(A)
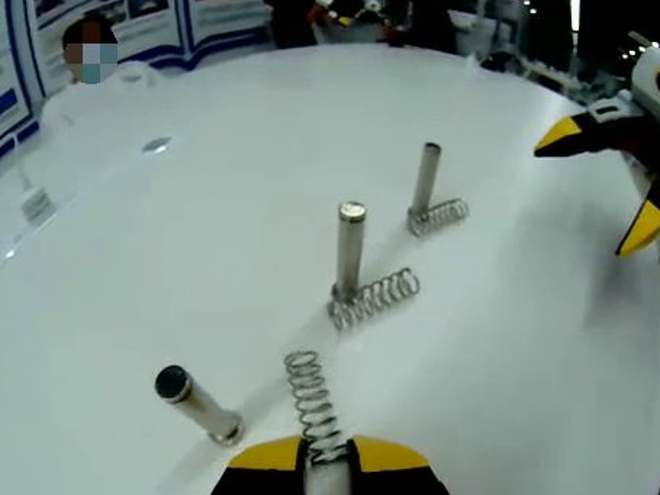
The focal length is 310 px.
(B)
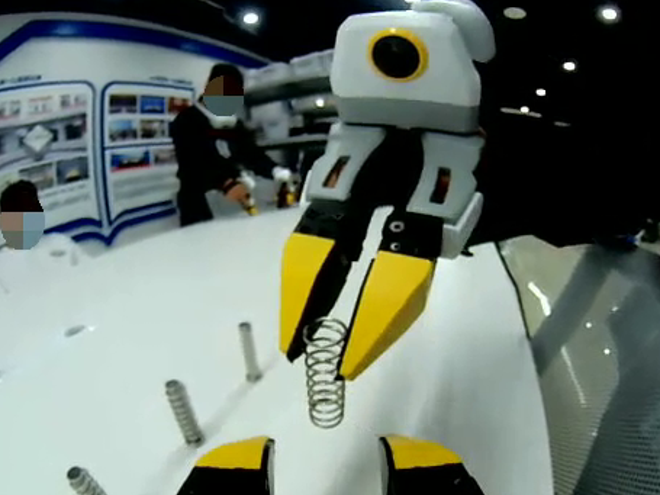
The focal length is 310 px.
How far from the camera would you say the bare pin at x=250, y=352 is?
Approximately 26 centimetres
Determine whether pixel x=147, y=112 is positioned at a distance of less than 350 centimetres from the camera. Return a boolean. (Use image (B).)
True
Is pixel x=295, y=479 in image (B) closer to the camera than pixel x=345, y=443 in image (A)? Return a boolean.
False
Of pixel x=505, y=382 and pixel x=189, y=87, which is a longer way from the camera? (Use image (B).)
Pixel x=189, y=87
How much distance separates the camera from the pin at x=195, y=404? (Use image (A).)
Approximately 8 centimetres
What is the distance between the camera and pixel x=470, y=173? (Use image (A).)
Approximately 28 centimetres
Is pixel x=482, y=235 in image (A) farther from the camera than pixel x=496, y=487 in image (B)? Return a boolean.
True
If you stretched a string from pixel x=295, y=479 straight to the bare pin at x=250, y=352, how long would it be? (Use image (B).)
Approximately 12 centimetres
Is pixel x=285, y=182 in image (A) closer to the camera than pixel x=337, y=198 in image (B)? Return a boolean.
False
